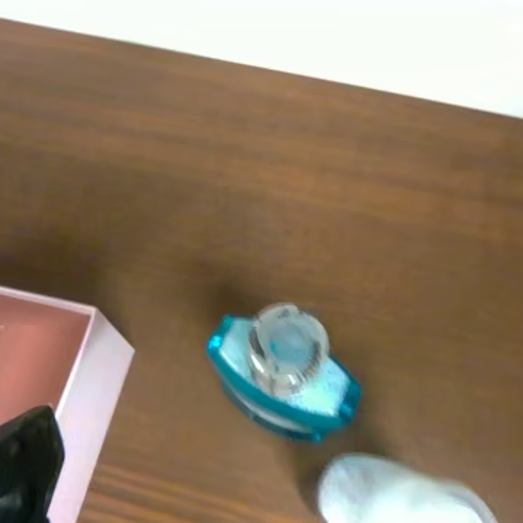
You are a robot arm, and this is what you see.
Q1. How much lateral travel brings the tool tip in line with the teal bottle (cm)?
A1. Left: 0.3 centimeters

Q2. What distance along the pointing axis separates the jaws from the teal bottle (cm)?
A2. 7.8 centimeters

